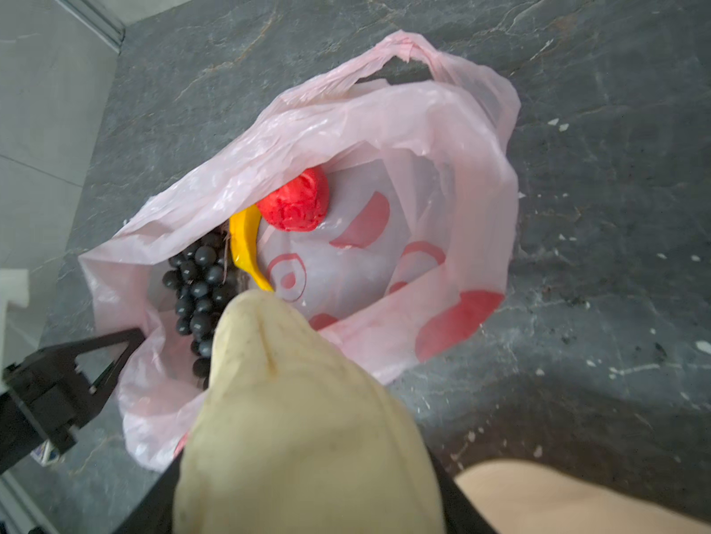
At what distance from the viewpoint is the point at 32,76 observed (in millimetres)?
417

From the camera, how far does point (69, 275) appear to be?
1.345 feet

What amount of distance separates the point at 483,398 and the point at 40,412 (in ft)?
1.04

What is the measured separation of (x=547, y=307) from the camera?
0.722 ft

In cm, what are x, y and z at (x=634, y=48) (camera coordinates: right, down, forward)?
(18.1, -13.6, 23.2)

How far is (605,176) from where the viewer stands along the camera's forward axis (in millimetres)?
224

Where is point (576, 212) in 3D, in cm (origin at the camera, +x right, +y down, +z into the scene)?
(14.3, -3.4, 22.5)

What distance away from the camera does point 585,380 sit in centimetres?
20.8

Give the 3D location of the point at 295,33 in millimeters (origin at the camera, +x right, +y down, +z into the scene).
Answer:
(-71, -250, 335)

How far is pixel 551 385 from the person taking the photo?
0.695 feet

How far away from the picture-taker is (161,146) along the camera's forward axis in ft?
1.25

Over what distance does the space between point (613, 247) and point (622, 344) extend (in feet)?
0.18

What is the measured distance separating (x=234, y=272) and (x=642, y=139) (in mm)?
315

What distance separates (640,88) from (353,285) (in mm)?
225

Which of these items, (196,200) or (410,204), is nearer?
(196,200)

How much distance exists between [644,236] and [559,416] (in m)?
0.12

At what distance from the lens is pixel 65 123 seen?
0.47 metres

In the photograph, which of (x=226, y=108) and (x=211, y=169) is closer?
(x=211, y=169)

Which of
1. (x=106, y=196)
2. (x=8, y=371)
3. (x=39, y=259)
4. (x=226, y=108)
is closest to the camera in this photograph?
(x=8, y=371)

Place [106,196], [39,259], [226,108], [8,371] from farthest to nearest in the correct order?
1. [39,259]
2. [106,196]
3. [226,108]
4. [8,371]

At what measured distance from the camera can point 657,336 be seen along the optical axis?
203 mm

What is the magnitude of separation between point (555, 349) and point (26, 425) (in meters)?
0.38

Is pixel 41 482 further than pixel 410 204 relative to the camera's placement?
Yes
